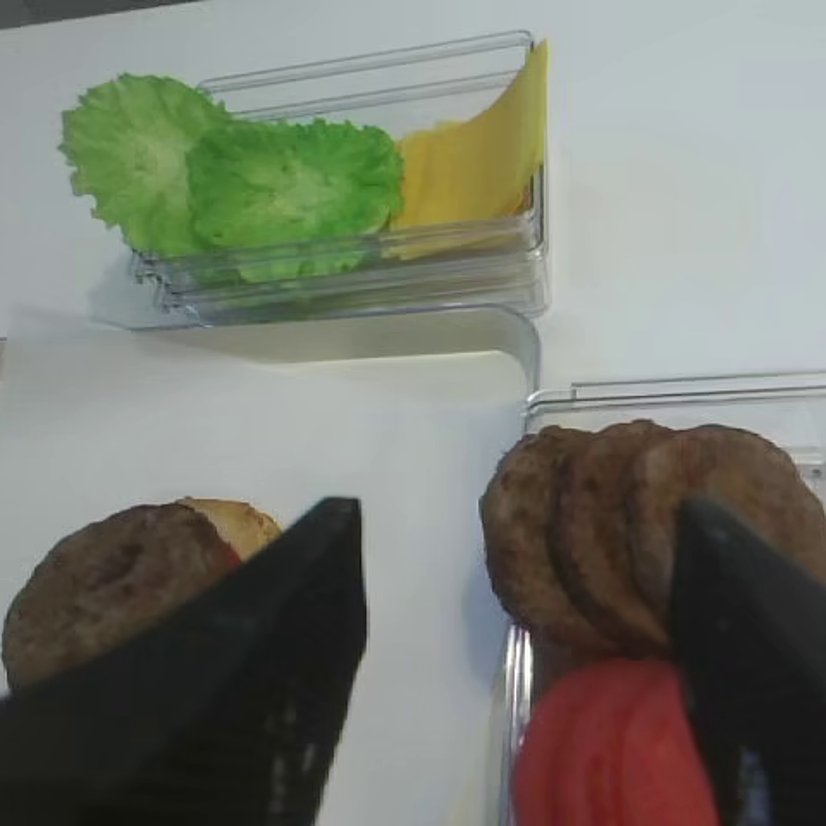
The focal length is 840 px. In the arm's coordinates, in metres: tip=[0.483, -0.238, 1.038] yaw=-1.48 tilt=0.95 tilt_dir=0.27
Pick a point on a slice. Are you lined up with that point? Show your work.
Slice: at (591, 554)
Going straight down, the gripper lands at: (642, 748)
Gap right in the picture: about -0.011 m
Gap up in the picture: about 0.058 m
Picture right, in the arm's axes = (cos(yaw), sin(yaw)) = (cos(-1.48), sin(-1.48)) = (0.091, -0.996)
Picture up, in the arm's axes = (-sin(yaw), cos(yaw)) = (0.996, 0.091)
Move = gap right * picture right + gap up * picture up = -0.011 * (0.091, -0.996) + 0.058 * (0.996, 0.091) = (0.057, 0.016) m
New position = tip + move = (0.483, -0.238) + (0.057, 0.016) = (0.540, -0.222) m
Length of the move = sqrt(0.057^2 + 0.016^2) = 0.059 m
Lined up (within 0.02 m)? 0.059 >= 0.02, so no
